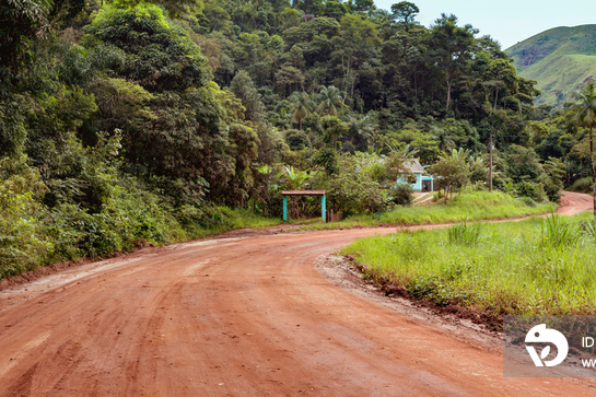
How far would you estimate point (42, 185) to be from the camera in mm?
11544

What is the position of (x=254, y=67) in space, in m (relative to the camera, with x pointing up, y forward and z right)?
(18.87, 64.74, -6.19)

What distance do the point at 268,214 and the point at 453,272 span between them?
67.7 feet

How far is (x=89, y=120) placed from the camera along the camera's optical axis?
17.0m

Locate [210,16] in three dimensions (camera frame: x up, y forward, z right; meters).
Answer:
(28.02, 69.77, -13.38)

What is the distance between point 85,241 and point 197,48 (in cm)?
1074

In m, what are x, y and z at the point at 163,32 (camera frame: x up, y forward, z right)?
(7.06, 19.35, -5.67)

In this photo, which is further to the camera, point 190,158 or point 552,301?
point 190,158

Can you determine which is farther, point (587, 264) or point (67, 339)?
point (587, 264)

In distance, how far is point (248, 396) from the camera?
3382 millimetres

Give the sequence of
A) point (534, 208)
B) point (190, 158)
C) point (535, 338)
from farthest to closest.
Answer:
point (534, 208)
point (190, 158)
point (535, 338)

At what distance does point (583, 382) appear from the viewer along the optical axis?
3.69 meters

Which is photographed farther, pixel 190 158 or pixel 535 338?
pixel 190 158

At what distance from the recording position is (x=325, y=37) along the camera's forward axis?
7147 centimetres

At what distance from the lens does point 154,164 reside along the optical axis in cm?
1867

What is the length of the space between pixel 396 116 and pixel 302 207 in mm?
42105

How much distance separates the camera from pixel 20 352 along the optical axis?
4.58 m

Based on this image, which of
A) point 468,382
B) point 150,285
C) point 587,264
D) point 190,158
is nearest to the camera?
point 468,382

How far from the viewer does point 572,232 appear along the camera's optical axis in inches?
317

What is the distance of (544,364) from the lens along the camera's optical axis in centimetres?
416

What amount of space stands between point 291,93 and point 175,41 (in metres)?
48.1

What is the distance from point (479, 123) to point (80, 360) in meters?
68.3

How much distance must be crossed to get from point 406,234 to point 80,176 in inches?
386
